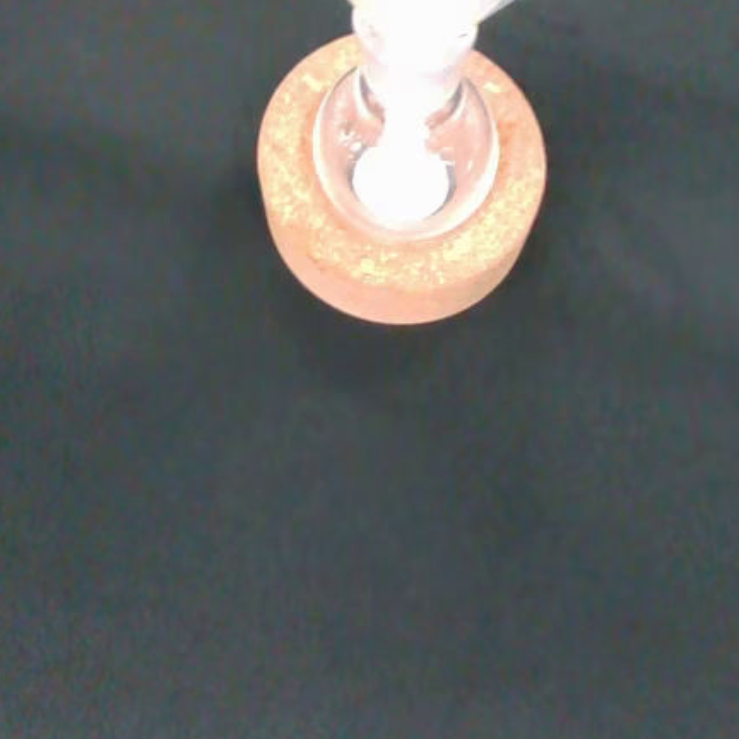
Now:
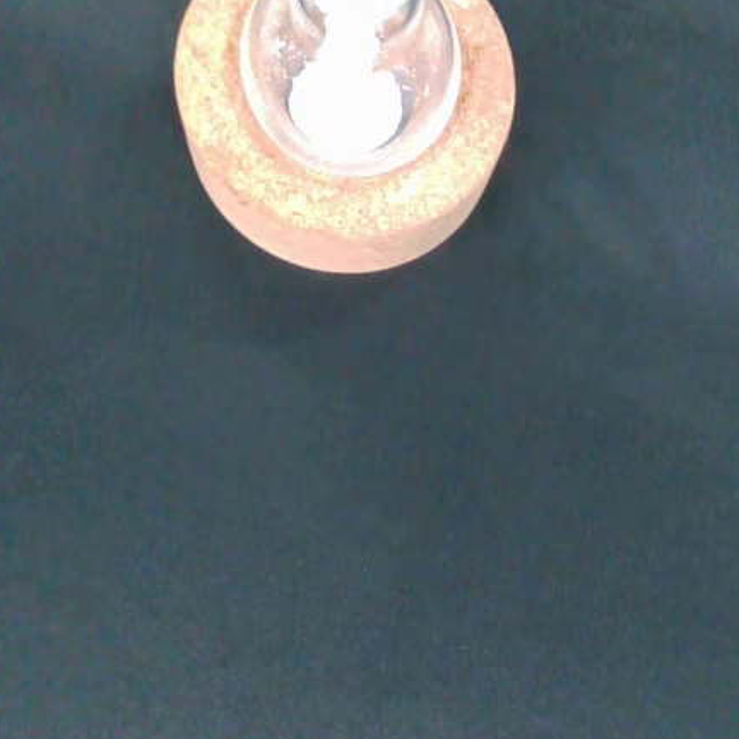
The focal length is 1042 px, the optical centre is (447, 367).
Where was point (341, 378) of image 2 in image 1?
[411, 416]
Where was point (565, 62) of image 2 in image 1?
[585, 131]
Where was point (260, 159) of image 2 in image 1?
[334, 232]
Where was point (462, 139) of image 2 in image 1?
[503, 202]
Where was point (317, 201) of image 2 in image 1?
[384, 262]
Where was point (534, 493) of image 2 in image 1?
[589, 506]
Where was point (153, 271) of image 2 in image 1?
[245, 334]
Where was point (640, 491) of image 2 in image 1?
[683, 499]
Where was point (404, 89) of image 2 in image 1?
[449, 164]
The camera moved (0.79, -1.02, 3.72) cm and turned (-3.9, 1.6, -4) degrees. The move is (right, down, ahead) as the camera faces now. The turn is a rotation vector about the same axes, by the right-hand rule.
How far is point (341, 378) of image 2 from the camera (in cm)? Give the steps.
In image 1: (411, 416)
Lens distortion: small
With the camera's turn undone = (411, 416) rotated by (3.9, -1.6, 4) degrees = (381, 341)
Shift in x = 381 - 341 = 40 px
Pixels from centre = 381 - 447 = -66 px
Depth = (focal length · move right - pixels from centre · move ahead) / shift = (1042 · 0.79 - (-66) · 3.72) / 40 = (823.18 - (-245.52)) / 40 = 1068.7 / 40 = 26.7 cm
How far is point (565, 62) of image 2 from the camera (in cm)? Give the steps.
In image 1: (585, 131)
Lens distortion: small
With the camera's turn undone = (585, 131) rotated by (3.9, -1.6, 4) degrees = (577, 66)
Shift in x = 577 - 565 = 12 px
Pixels from centre = 577 - 447 = 130 px
Depth = (focal length · move right - pixels from centre · move ahead) / shift = (1042 · 0.79 - 130 · 3.72) / 12 = (823.18 - 483.6) / 12 = 339.58 / 12 = 28.3 cm
